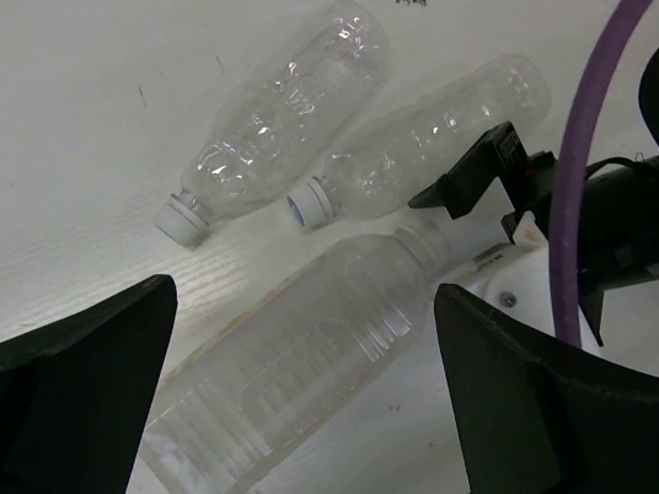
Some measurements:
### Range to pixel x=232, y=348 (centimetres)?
~27.4 centimetres.

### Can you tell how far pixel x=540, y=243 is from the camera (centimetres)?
~20.5 centimetres.

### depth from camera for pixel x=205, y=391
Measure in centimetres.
~26.6 centimetres.

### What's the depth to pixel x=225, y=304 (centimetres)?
~35.0 centimetres.

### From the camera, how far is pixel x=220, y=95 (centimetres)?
~36.5 centimetres.

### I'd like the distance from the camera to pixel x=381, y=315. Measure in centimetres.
~29.5 centimetres.

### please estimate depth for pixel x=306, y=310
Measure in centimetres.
~28.4 centimetres.

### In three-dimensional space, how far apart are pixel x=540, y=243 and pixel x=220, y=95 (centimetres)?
~26.2 centimetres.

